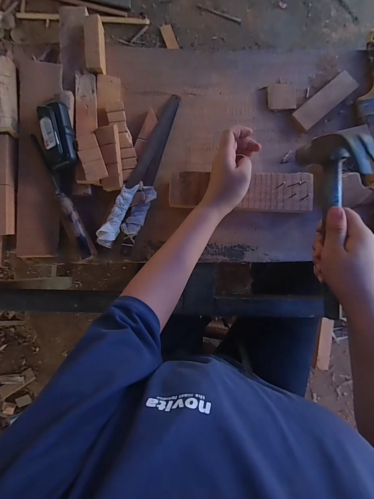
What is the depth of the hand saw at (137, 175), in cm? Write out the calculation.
Opposite edges: (179, 96), (100, 245)
Actual size ≈ 29.6 cm
Size in pixels = √((179 − 100)² + (245 − 96)²) = 169 px
Focal length ≈ 240 px
Depth = focal length × actual size ÷ size in pixels = 240 × 29.6 ÷ 169 = 42.0 cm
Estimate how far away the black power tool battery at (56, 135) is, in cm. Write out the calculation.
Opposite edges: (51, 100), (64, 167)
Actual size ≈ 11.1 cm
Size in pixels = √((64 − 51)² + (167 − 100)²) = 68 px
Depth = focal length × actual size ÷ size in pixels = 240 × 11.1 ÷ 68 = 39.2 cm
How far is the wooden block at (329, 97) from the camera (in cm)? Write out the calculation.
Opposite edges: (297, 123), (352, 77)
Actual size ≈ 13.5 cm
Size in pixels = √((352 − 297)² + (123 − 77)²) = 72 px
Depth = focal length × actual size ÷ size in pixels = 240 × 13.5 ÷ 72 = 45.0 cm
